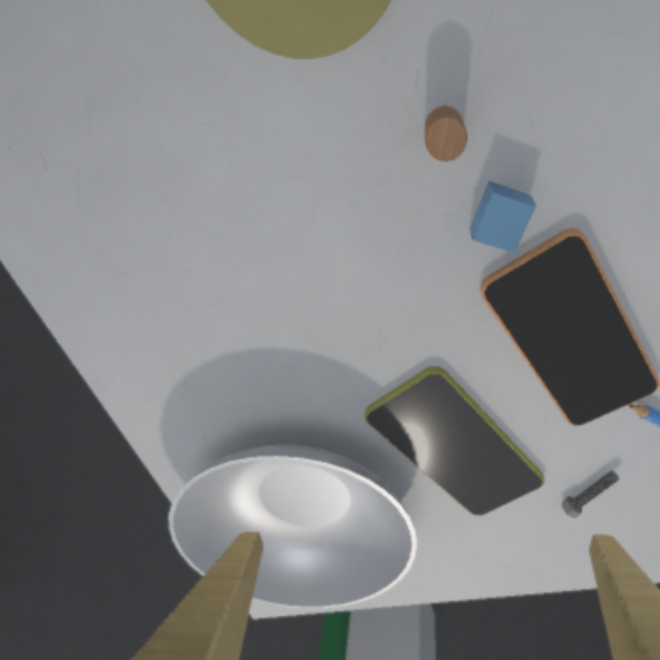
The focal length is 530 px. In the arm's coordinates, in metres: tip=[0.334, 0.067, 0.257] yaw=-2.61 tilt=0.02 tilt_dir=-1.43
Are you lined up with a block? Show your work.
Block: pixel (502, 216)
Spot straight below the gripper: (421, 218)
Gap right in the image ≈ 0.043 m
Gap up in the image ≈ 0.006 m
Image right, in the arm's axes = (cos(yaw), sin(yaw)) = (cos(-2.61), sin(-2.61)) = (-0.862, -0.507)
Image up, in the arm's axes = (-sin(yaw), cos(yaw)) = (0.507, -0.862)
Move = gap right × image right + gap up × image up = 0.043 × (-0.862, -0.507) + 0.006 × (0.507, -0.862) = (-0.034, -0.027) m
New position = tip + move = (0.334, 0.067) + (-0.034, -0.027) = (0.300, 0.040) m
Distance to move = √((-0.034)² + (-0.027)²) = 0.043 m
Lined up (within 0.02 m)? 0.043 ≥ 0.02, so no
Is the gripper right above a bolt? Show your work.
Bolt: pixel (588, 493)
Spot straight below the gripper: (421, 218)
Gap right in the image ≈ 0.134 m
Gap up in the image ≈ -0.225 m
Image right, in the arm's axes = (cos(yaw), sin(yaw)) = (cos(-2.61), sin(-2.61)) = (-0.862, -0.507)
Image up, in the arm's axes = (-sin(yaw), cos(yaw)) = (0.507, -0.862)
Move = gap right × image right + gap up × image up = 0.134 × (-0.862, -0.507) + (-0.225) × (0.507, -0.862) = (-0.230, 0.126) m
New position = tip + move = (0.334, 0.067) + (-0.230, 0.126) = (0.104, 0.193) m
Distance to move = √((-0.230)² + 0.126²) = 0.262 m
Lined up (within 0.02 m)? 0.262 ≥ 0.02, so no
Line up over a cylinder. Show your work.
Cylinder: pixel (444, 134)
Spot straight below the gripper: (421, 218)
Gap right in the image ≈ 0.011 m
Gap up in the image ≈ 0.049 m
Image right, in the arm's axes = (cos(yaw), sin(yaw)) = (cos(-2.61), sin(-2.61)) = (-0.862, -0.507)
Image up, in the arm's axes = (-sin(yaw), cos(yaw)) = (0.507, -0.862)
Move = gap right × image right + gap up × image up = 0.011 × (-0.862, -0.507) + 0.049 × (0.507, -0.862) = (0.015, -0.048) m
New position = tip + move = (0.334, 0.067) + (0.015, -0.048) = (0.349, 0.019) m
Distance to move = √(0.015² + (-0.048)²) = 0.050 m
Lined up before moving (within 0.02 m)? 0.050 ≥ 0.02, so no
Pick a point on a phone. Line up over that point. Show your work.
Phone: pixel (571, 328)
Spot straight below the gripper: (421, 218)
Gap right in the image ≈ 0.095 m
Gap up in the image ≈ -0.070 m
Image right, in the arm's axes = (cos(yaw), sin(yaw)) = (cos(-2.61), sin(-2.61)) = (-0.862, -0.507)
Image up, in the arm's axes = (-sin(yaw), cos(yaw)) = (0.507, -0.862)
Move = gap right × image right + gap up × image up = 0.095 × (-0.862, -0.507) + (-0.070) × (0.507, -0.862) = (-0.117, 0.012) m
New position = tip + move = (0.334, 0.067) + (-0.117, 0.012) = (0.217, 0.079) m
Distance to move = √((-0.117)² + 0.012²) = 0.118 m
Lined up before moving (within 0.02 m)? 0.118 ≥ 0.02, so no
